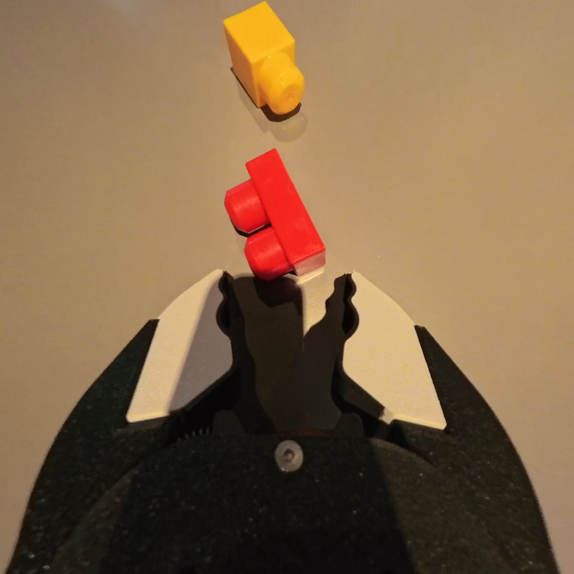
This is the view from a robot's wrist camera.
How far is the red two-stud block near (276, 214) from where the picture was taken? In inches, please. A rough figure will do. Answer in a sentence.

The distance from the camera to the red two-stud block near (276, 214) is 5 inches.

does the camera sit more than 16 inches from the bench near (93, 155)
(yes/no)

no

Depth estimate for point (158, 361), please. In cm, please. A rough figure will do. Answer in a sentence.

Point (158, 361) sits 7 centimetres from the camera.

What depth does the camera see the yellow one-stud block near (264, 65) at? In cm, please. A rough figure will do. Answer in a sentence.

From the lens, the yellow one-stud block near (264, 65) is about 15 centimetres away.

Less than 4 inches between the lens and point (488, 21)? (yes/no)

no

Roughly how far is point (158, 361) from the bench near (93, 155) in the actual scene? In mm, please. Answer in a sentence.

distance from point (158, 361) to the bench near (93, 155) is roughly 184 millimetres

